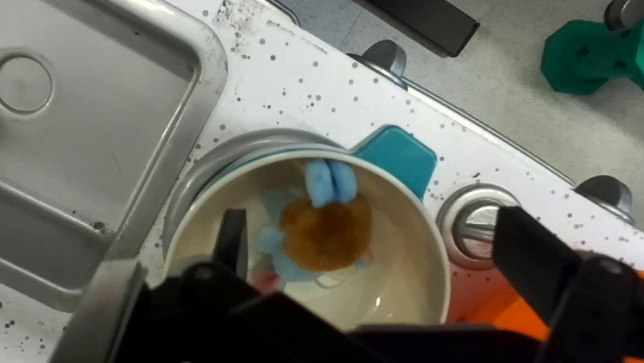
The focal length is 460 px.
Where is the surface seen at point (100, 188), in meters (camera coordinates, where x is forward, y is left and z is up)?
(0.321, 0.159, -0.005)

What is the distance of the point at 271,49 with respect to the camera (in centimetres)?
25.3

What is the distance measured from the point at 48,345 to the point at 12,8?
0.221m

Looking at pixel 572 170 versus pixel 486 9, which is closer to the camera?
pixel 486 9

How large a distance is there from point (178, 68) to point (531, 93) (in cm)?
74.7

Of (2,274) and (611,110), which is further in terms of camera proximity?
(611,110)

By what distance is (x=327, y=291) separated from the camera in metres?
0.235

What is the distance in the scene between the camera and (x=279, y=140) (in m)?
0.245

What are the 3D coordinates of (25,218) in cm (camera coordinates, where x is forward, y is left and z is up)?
(30.0, 20.1, -2.5)

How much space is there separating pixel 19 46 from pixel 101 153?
89mm

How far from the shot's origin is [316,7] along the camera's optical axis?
2.615 ft

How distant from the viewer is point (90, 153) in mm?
316

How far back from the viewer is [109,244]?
1.028ft

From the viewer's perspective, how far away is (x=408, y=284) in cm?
21.7

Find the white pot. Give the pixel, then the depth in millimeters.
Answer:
(417,271), 213 millimeters

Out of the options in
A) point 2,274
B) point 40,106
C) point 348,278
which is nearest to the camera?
point 348,278

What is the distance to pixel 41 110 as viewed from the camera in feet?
1.009

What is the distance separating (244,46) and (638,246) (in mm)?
269
